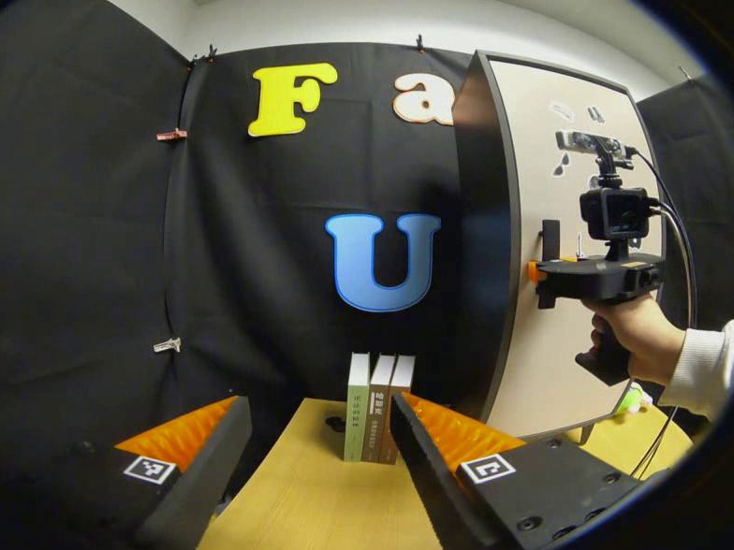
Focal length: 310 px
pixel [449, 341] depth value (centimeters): 91.2
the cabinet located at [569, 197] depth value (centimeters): 39.7
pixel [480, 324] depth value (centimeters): 56.7
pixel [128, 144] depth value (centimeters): 51.3
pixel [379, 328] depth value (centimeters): 90.1
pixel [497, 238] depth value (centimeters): 48.6
